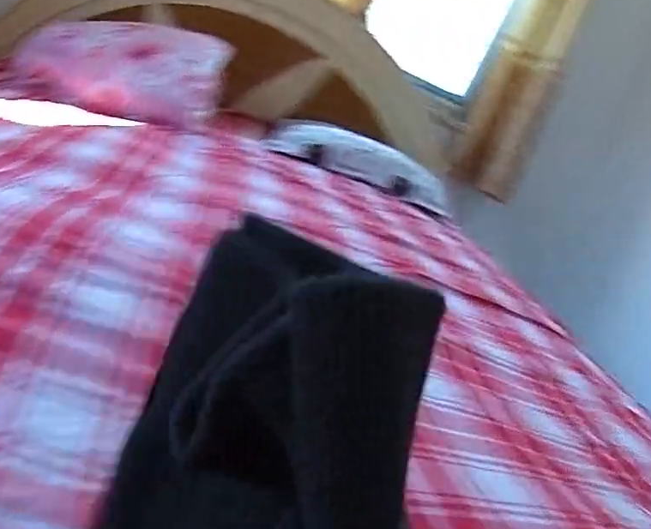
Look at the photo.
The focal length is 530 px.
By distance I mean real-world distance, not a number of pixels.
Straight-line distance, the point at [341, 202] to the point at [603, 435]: 74.1 centimetres.
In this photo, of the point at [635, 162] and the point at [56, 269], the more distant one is the point at [635, 162].
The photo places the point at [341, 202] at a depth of 115.5 centimetres.
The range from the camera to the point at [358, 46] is 170.5 centimetres.
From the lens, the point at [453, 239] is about 134.9 centimetres away.
